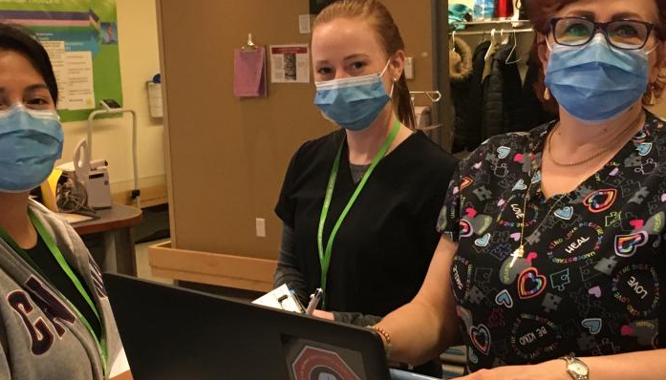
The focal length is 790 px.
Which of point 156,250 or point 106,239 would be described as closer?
point 106,239

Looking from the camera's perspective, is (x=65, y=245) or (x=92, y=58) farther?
(x=92, y=58)

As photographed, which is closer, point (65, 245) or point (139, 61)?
point (65, 245)

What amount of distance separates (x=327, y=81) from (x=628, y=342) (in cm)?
97

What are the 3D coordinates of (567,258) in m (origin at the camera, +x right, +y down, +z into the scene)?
(0.38, 0.11, 1.30)

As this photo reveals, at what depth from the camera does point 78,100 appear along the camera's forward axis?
607 cm

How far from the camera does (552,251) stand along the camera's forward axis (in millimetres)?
1317

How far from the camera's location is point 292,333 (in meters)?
0.84

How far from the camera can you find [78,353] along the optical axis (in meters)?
1.35

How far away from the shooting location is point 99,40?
6.27 metres

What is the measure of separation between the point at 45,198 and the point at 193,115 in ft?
3.83

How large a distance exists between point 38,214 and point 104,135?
16.0ft

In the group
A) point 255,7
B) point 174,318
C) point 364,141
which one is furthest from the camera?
point 255,7

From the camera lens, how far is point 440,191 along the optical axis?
5.78 feet

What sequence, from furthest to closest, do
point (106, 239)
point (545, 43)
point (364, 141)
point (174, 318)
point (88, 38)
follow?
point (88, 38), point (106, 239), point (364, 141), point (545, 43), point (174, 318)

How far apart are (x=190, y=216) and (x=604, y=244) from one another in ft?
12.0

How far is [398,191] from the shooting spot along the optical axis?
1.78 metres

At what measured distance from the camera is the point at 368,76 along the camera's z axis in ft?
6.25

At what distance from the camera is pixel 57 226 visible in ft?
5.18

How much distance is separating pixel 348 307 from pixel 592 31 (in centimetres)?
79

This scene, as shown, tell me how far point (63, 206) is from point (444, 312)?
2.71 meters

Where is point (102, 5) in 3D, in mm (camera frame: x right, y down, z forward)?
(-1835, -1473, 6270)

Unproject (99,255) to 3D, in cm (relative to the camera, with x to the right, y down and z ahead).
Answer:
(-107, 30, 360)
